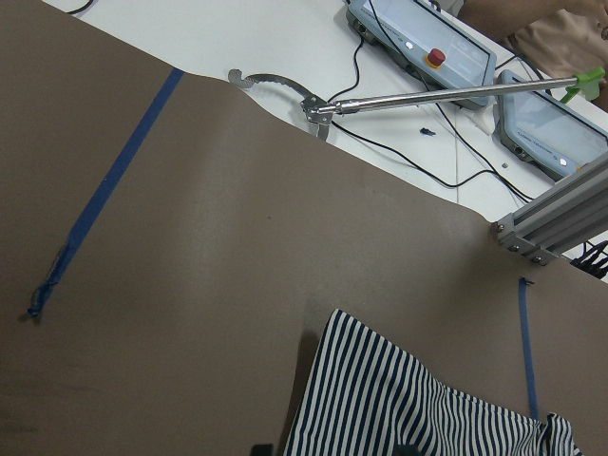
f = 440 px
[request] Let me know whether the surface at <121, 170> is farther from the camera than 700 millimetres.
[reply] Nope
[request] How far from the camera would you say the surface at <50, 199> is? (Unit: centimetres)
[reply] Looks like 29.7 centimetres.
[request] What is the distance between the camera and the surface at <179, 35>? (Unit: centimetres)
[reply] About 59.0 centimetres.
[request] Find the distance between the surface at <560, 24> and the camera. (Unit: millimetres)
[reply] Roughly 1095 millimetres from the viewpoint.
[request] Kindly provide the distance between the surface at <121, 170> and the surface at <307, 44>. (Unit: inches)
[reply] Around 18.6 inches, point to point.
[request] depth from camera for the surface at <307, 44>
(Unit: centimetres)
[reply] The camera is 70.3 centimetres from the surface at <307, 44>.
